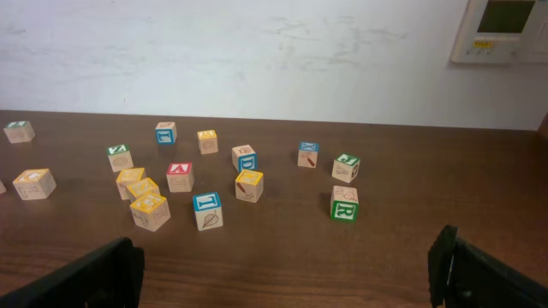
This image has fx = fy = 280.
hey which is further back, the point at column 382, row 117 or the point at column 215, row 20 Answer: The point at column 382, row 117
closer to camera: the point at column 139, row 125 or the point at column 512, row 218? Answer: The point at column 512, row 218
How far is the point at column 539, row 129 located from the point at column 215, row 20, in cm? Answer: 72.5 centimeters
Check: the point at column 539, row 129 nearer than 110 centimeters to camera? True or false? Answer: True
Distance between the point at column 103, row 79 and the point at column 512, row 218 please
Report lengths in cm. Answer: 76.2 centimeters
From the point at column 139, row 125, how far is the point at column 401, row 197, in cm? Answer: 51.8 centimeters
